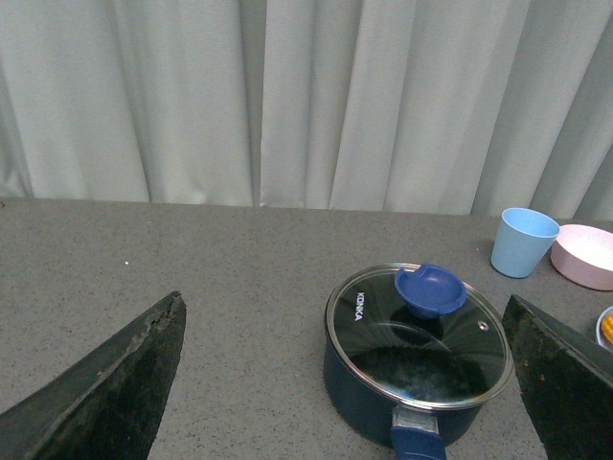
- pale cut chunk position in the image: Can't see any pale cut chunk.
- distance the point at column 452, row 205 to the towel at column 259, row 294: No towel in this image.
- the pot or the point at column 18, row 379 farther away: The point at column 18, row 379.
